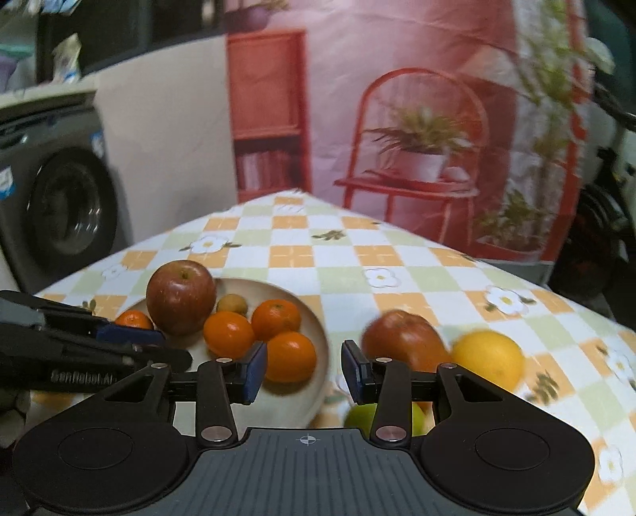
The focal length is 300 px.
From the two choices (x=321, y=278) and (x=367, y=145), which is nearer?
(x=321, y=278)

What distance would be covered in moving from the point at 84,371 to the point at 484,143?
0.98 metres

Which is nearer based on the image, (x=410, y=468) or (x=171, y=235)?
(x=410, y=468)

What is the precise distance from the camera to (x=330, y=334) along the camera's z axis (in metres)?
0.26

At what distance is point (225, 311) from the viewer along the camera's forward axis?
227 mm

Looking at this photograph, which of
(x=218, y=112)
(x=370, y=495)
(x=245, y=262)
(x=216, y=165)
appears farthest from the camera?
(x=216, y=165)

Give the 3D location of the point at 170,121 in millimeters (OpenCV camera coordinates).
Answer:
(-517, -604, 945)

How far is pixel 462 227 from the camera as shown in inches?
33.74

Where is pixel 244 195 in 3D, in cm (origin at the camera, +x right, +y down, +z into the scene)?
(-17.0, -23.3, 80.4)

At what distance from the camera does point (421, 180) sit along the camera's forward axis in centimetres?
78.0

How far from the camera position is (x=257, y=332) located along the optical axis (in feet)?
0.73

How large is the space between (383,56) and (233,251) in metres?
0.65

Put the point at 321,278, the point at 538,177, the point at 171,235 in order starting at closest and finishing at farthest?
the point at 321,278, the point at 171,235, the point at 538,177

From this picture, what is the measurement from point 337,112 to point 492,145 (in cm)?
48.7

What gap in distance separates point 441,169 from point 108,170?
1193mm

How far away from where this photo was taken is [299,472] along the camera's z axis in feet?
0.15

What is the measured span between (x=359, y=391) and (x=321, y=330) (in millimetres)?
120

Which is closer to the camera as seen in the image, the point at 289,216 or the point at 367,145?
the point at 289,216

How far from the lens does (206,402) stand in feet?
0.23

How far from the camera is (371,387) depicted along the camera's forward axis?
0.324 feet

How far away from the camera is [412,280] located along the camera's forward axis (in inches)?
12.78

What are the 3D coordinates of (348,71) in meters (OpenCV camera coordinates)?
(0.112, -0.528, 0.619)

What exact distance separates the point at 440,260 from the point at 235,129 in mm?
618
